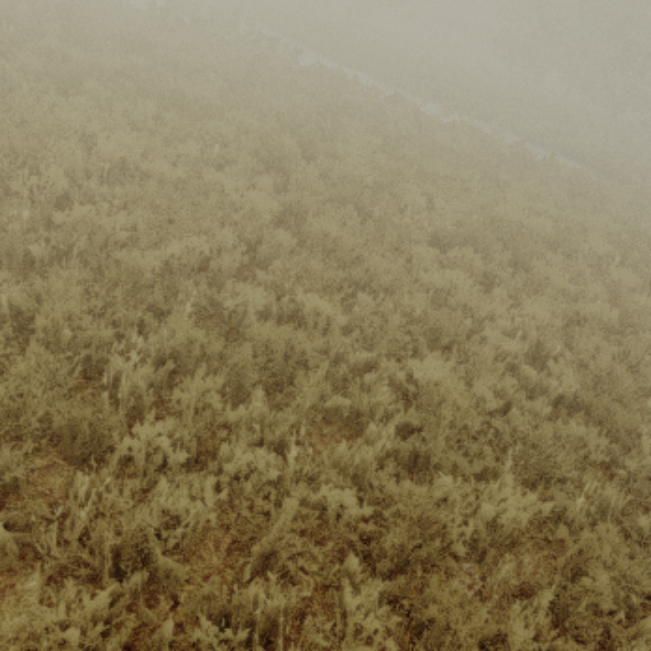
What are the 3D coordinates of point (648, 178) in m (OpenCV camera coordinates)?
(11.73, -5.32, 19.90)

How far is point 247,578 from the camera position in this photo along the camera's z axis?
3.63 metres

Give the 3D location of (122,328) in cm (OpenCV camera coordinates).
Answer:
(-160, -1, 516)

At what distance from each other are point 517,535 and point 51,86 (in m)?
9.55

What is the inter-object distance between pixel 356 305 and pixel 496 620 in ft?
11.5

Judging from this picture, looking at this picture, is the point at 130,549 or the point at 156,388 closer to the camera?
the point at 130,549

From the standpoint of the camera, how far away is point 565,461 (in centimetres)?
504

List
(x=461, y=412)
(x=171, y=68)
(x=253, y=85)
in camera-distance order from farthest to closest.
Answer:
(x=253, y=85) > (x=171, y=68) > (x=461, y=412)

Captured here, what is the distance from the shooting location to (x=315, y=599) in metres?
3.94

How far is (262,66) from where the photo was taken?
15530 mm

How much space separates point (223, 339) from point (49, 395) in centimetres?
201

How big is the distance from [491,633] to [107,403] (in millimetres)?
2935

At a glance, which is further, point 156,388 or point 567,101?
point 567,101

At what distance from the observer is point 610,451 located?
5.72 meters

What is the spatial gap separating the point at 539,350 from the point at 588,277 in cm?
297

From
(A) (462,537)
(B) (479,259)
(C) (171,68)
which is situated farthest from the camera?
(C) (171,68)

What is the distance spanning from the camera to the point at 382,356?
19.2ft

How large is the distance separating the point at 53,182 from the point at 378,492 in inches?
203

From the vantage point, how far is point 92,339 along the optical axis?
4.93m

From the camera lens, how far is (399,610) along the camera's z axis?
399cm

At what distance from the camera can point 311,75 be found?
17.0 meters

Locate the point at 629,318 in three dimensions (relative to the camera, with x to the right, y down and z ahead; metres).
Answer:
(4.26, -0.09, 7.90)

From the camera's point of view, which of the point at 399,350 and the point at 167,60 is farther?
the point at 167,60
